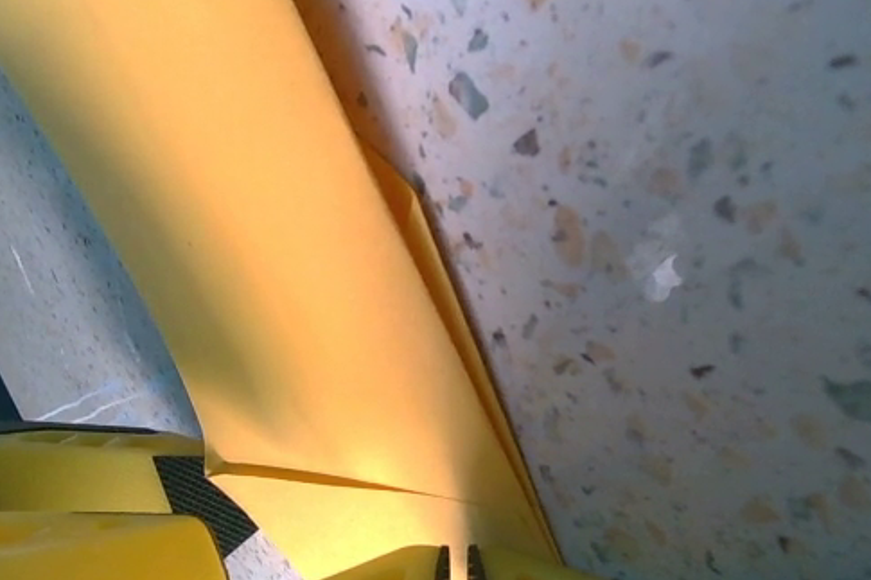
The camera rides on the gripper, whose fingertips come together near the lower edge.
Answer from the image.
How far must I push the gripper forward so the fingertips line up with the paper at <236, 237>, in meters? Return JSON.
Answer:
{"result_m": 0.036}
To center the paper at <236, 237> on the gripper's axis, what sideways and vertical motion is required, in meters? Return JSON. Positive means right and up.
Answer:
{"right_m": -0.035, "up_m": 0.035}
